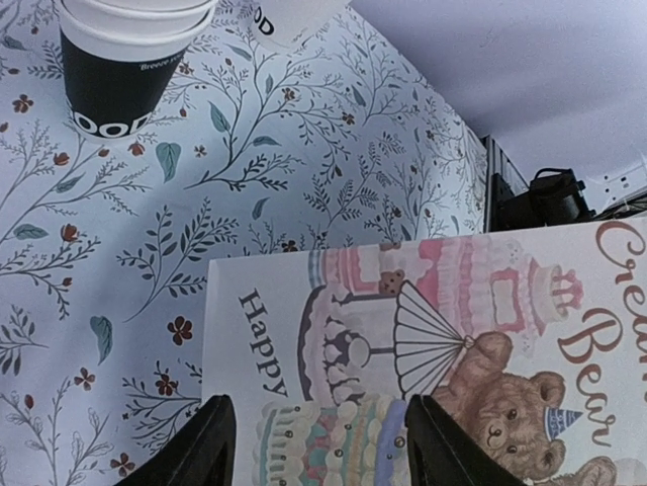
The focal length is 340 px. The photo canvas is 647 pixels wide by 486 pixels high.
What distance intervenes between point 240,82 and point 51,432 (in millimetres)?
309

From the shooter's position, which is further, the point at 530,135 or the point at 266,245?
the point at 530,135

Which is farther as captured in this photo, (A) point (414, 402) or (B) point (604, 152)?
(B) point (604, 152)

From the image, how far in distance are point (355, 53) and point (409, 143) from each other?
150 millimetres

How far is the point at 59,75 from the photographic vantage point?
19.1 cm

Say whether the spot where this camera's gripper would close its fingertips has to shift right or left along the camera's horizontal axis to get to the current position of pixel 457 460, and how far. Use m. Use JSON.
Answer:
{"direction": "right", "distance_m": 0.029}

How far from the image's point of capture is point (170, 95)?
24.5 cm

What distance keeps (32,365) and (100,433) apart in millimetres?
55

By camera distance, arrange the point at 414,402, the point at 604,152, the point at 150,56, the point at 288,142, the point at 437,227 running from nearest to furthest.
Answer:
the point at 414,402
the point at 150,56
the point at 288,142
the point at 437,227
the point at 604,152

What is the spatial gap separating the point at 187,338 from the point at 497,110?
2.195ft

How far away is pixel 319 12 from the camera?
285mm

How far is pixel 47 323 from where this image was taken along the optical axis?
0.150m

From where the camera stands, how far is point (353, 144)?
0.352m

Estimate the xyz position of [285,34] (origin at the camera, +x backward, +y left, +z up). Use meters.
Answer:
(-0.309, 0.036, 0.207)

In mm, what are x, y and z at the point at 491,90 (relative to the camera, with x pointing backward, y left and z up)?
(-564, -328, 282)

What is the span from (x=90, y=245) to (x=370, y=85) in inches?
14.79

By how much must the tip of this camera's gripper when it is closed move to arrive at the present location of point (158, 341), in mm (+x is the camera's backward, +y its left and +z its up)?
(-93, 99, -11)

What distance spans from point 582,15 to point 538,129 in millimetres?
261

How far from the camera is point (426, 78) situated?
0.588m

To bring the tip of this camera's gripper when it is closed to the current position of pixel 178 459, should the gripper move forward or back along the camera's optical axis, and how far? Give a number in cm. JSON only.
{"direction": "back", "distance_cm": 3.5}

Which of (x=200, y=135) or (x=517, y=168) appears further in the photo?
(x=517, y=168)

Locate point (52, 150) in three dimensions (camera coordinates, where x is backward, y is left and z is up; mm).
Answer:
(-178, 180, 59)

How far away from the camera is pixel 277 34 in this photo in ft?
1.016

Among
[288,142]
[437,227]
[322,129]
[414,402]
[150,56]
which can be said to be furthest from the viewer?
[437,227]

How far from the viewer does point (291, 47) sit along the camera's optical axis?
32.9cm

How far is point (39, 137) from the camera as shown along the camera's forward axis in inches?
6.84

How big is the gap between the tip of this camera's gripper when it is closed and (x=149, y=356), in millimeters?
136
